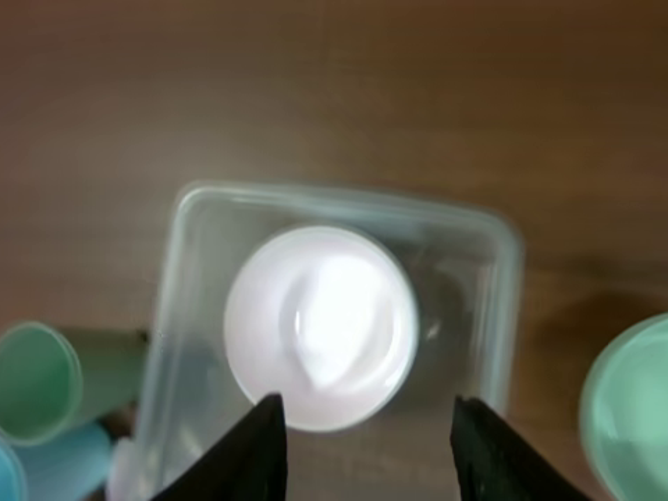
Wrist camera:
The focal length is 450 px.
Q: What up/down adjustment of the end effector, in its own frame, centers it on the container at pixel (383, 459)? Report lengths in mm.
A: down 190 mm
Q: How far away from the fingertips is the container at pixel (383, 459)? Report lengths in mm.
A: approx. 242 mm
